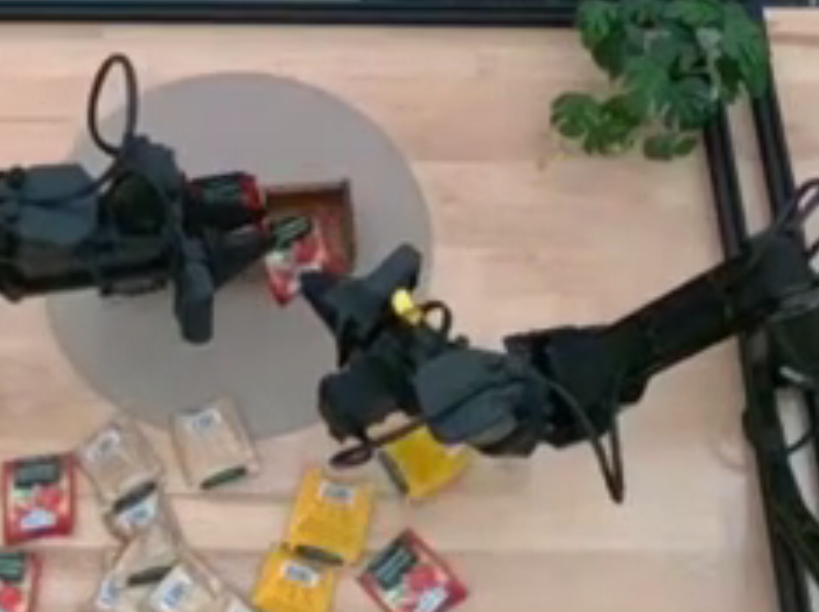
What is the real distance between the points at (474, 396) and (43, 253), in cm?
30.5
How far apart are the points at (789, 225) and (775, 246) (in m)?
0.02
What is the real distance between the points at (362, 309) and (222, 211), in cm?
15.6
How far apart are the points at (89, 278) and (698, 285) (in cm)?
42.6
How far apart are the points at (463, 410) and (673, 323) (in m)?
0.15
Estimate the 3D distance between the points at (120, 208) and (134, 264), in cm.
4.4
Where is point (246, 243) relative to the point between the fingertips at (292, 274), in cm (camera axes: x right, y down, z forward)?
-3.6, -2.8, -3.7
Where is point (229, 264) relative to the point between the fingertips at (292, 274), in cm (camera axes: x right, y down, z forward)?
-4.9, -1.1, -3.0
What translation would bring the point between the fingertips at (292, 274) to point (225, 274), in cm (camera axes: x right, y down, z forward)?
-5.2, -0.3, -3.1
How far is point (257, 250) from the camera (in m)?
0.87
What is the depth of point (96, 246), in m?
0.83
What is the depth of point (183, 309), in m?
0.79
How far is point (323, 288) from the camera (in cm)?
87.1
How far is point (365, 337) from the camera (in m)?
0.83
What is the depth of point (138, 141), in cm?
83.1
